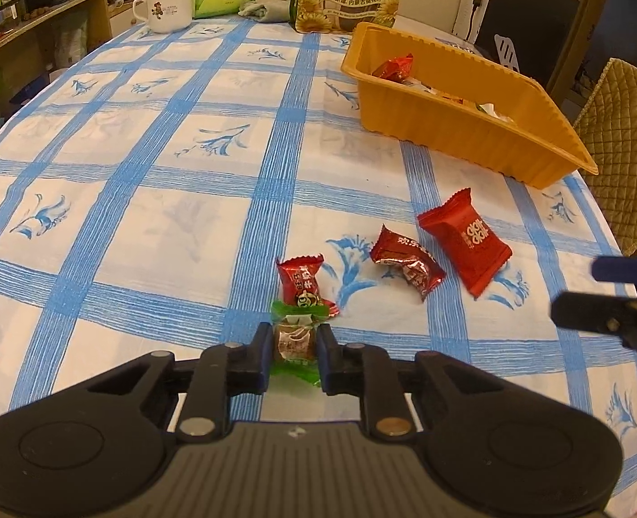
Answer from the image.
Input: Depth estimate for the green crinkly wrapper seen at [294, 344], please.
Output: 13.9 centimetres
Input: How far is the green crinkly wrapper seen at [294, 344] from the spot at pixel [236, 113]?
Output: 24.6 centimetres
Input: What distance separates the spot at pixel [411, 129] from the camera?
Output: 28.8 centimetres
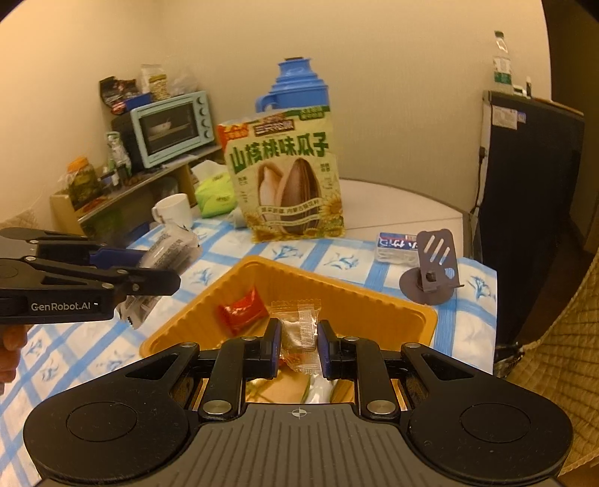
Input: Depth estimate for the grey phone stand seen at [430, 273], please.
Output: 35.5 centimetres
Input: How far is the grey phone stand seen at [430, 273] from the red wrapped snack seen at [243, 311]?
Output: 25.5 centimetres
Input: What distance separates the spot at pixel [511, 208] from the camera?
Output: 60.7 centimetres
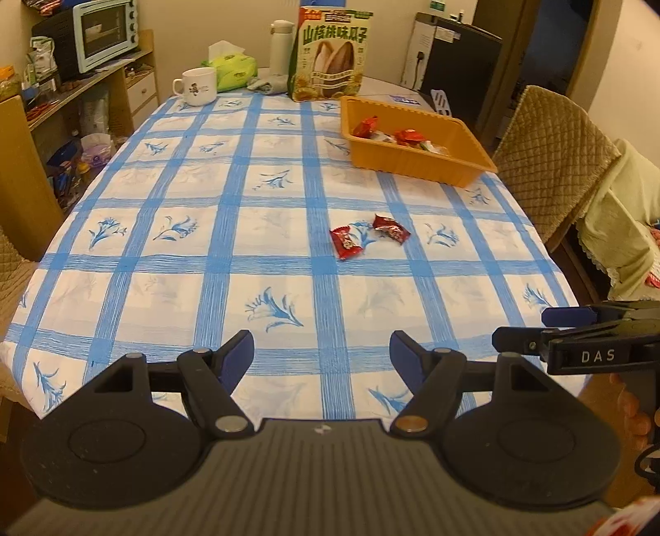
Input: Depth estimate for the orange plastic tray seen at [417, 164], please.
Output: 47.2 centimetres
Input: How far is the orange plastic tray seen at [417, 164] from the white thermos bottle seen at [280, 49]?
Output: 58.3 centimetres
Input: What distance separates the green tissue pack seen at [231, 71] from the camera?
Output: 67.7 centimetres
